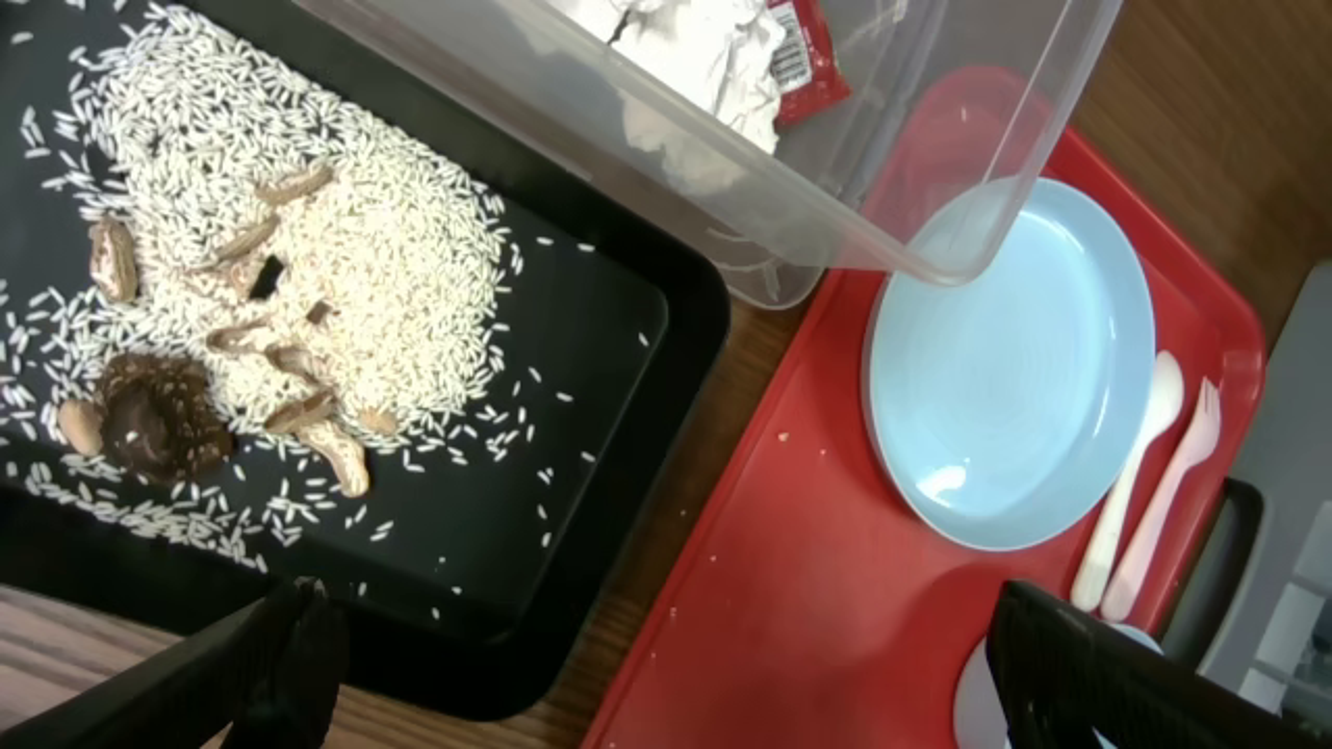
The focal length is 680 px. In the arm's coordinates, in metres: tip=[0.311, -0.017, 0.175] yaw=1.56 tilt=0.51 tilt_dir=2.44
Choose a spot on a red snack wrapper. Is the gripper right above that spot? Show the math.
Red snack wrapper: pixel (806, 73)
Going straight down, the gripper lands at: (509, 430)
Offset right in the image ≈ 0.121 m
Offset up in the image ≈ 0.149 m
Image right, in the arm's axes = (cos(yaw), sin(yaw)) = (cos(1.56), sin(1.56)) = (0.011, 1.000)
Image up, in the arm's axes = (-sin(yaw), cos(yaw)) = (-1.000, 0.011)
Move = offset right · image right + offset up · image up = 0.121 · (0.011, 1.000) + 0.149 · (-1.000, 0.011) = (-0.148, 0.123) m
Target = tip + move = (0.311, -0.017) + (-0.148, 0.123) = (0.163, 0.106) m
Length of the move = √((-0.148)² + 0.123²) = 0.192 m
Lined up (within 0.02 m)? 0.192 ≥ 0.02, so no
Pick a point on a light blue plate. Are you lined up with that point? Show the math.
Light blue plate: pixel (1010, 356)
Going straight down, the gripper lands at: (509, 430)
Offset right in the image ≈ 0.257 m
Offset up in the image ≈ 0.029 m
Image right, in the arm's axes = (cos(yaw), sin(yaw)) = (cos(1.56), sin(1.56)) = (0.011, 1.000)
Image up, in the arm's axes = (-sin(yaw), cos(yaw)) = (-1.000, 0.011)
Move = offset right · image right + offset up · image up = 0.257 · (0.011, 1.000) + 0.029 · (-1.000, 0.011) = (-0.026, 0.257) m
Target = tip + move = (0.311, -0.017) + (-0.026, 0.257) = (0.285, 0.240) m
Length of the move = √((-0.026)² + 0.257²) = 0.258 m
Lined up (within 0.02 m)? 0.258 ≥ 0.02, so no
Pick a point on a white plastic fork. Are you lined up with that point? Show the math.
White plastic fork: pixel (1204, 427)
Going straight down, the gripper lands at: (509, 430)
Offset right in the image ≈ 0.406 m
Offset up in the image ≈ -0.014 m
Image right, in the arm's axes = (cos(yaw), sin(yaw)) = (cos(1.56), sin(1.56)) = (0.011, 1.000)
Image up, in the arm's axes = (-sin(yaw), cos(yaw)) = (-1.000, 0.011)
Move = offset right · image right + offset up · image up = 0.406 · (0.011, 1.000) + (-0.014) · (-1.000, 0.011) = (0.018, 0.406) m
Target = tip + move = (0.311, -0.017) + (0.018, 0.406) = (0.329, 0.389) m
Length of the move = √(0.018² + 0.406²) = 0.406 m
Lined up (within 0.02 m)? 0.406 ≥ 0.02, so no
